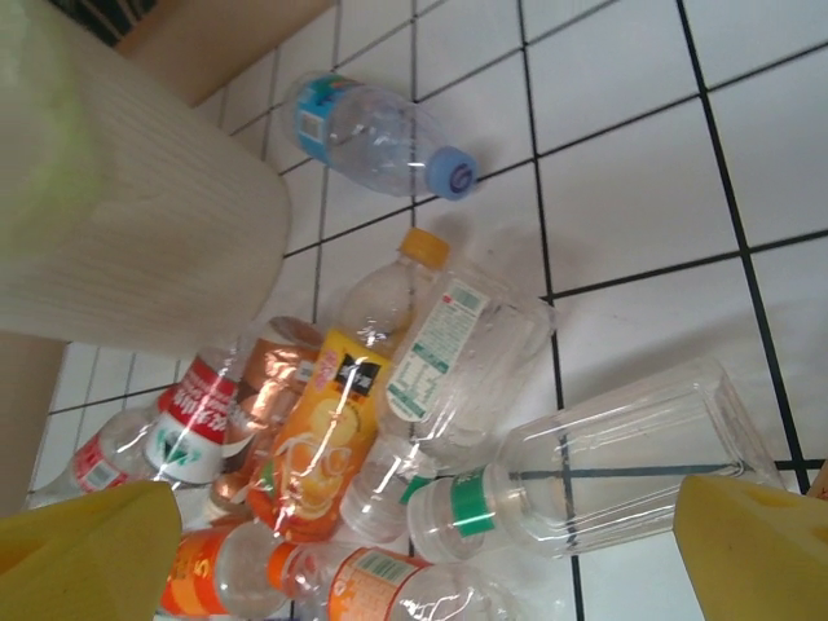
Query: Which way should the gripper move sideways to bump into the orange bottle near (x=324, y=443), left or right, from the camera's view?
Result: left
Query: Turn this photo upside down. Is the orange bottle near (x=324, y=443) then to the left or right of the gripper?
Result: right
